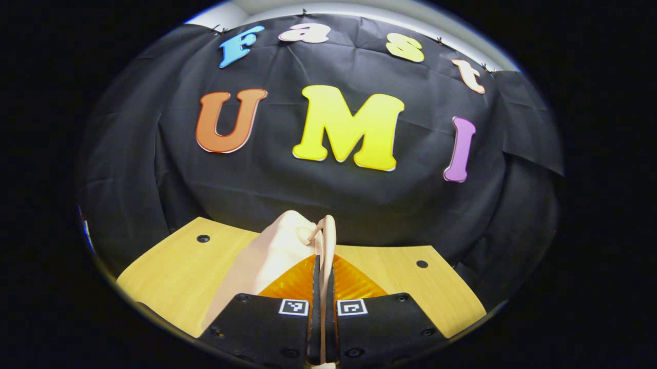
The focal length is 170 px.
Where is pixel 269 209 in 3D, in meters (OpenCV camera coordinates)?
(-0.204, 0.089, 0.553)

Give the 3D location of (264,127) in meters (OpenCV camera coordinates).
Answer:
(-0.208, -0.228, 0.483)

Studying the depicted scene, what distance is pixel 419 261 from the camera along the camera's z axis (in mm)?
503

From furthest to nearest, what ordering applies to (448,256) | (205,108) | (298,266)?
1. (448,256)
2. (205,108)
3. (298,266)

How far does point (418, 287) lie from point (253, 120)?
0.82m

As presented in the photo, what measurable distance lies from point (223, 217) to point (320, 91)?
25.49 inches

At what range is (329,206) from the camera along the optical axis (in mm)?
547

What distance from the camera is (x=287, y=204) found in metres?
0.55

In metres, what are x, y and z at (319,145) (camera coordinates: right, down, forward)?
(-0.024, -0.149, 0.495)

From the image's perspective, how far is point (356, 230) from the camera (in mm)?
581

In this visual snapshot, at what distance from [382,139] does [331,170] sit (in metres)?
0.20

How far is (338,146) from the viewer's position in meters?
0.50

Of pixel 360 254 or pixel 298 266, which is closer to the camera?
pixel 298 266

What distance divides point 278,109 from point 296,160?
20.7 centimetres

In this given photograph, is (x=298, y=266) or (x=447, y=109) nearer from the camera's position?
(x=298, y=266)

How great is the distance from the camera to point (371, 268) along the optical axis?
0.47 metres

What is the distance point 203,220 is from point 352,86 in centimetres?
83.9

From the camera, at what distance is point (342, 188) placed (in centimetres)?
52.8

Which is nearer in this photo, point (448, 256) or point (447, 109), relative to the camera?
point (447, 109)

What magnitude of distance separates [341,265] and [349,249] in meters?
0.50

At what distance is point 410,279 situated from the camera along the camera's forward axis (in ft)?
1.34

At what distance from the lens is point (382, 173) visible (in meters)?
0.52

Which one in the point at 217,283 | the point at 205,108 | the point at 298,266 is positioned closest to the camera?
the point at 298,266
